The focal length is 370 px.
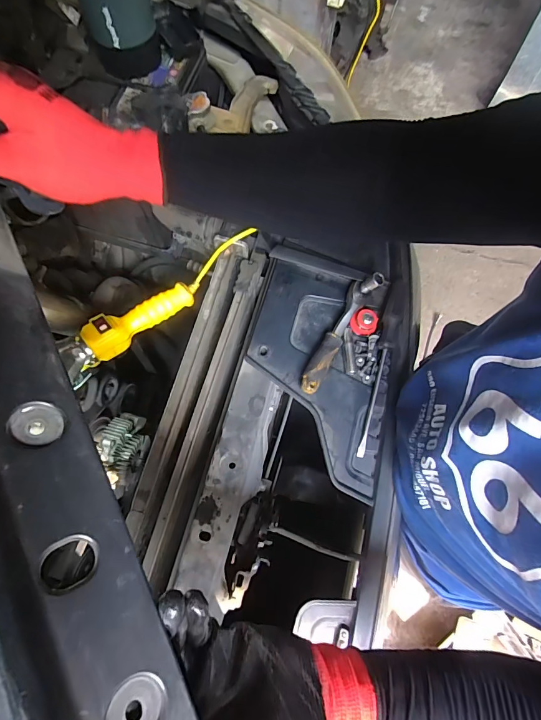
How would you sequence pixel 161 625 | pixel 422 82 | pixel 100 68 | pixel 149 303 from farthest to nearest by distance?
pixel 422 82, pixel 100 68, pixel 149 303, pixel 161 625

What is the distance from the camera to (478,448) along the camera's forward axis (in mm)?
295

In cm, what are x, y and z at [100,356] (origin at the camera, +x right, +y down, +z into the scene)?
(-22.5, -0.4, 49.3)

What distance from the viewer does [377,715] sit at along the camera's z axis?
0.24 metres

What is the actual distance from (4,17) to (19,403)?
938 millimetres

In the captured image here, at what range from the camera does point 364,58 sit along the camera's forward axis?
209.4 cm

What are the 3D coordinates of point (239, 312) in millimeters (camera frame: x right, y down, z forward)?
(-42, -65, 517)

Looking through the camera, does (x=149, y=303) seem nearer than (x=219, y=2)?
Yes

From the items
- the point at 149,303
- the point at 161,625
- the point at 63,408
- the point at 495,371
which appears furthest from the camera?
the point at 149,303

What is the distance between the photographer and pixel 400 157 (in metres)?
0.31

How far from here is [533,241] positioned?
283 millimetres

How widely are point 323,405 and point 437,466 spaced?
17.2 cm

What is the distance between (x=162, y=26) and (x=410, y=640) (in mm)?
1692

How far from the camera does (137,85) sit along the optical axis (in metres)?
0.57

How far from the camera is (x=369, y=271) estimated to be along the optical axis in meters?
0.54

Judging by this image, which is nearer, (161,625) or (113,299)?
(161,625)

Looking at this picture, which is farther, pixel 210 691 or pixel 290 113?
pixel 290 113

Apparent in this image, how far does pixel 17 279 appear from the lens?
0.27m

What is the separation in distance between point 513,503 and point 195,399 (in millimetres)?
375

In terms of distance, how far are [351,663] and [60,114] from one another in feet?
1.47

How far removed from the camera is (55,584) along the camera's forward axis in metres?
0.20

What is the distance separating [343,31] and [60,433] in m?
2.54

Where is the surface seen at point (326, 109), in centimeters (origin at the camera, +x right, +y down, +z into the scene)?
(9.0, -39.9, 59.0)
